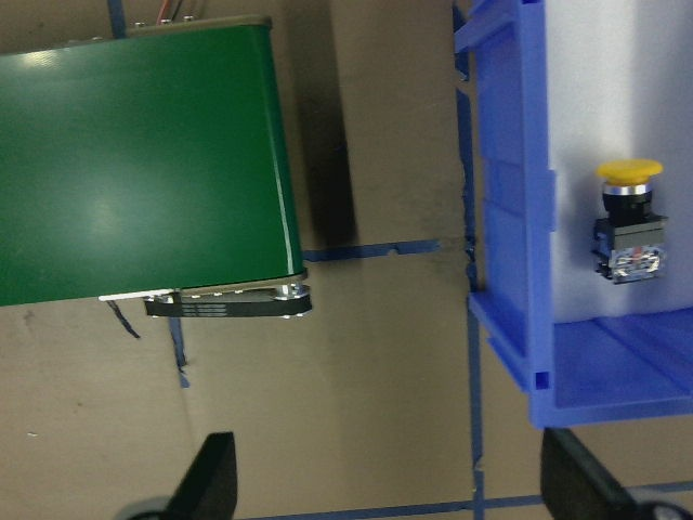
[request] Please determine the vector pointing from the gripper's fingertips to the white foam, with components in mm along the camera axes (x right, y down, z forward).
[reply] (167, -194, 171)
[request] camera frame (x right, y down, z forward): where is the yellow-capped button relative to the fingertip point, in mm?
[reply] (177, -116, 175)
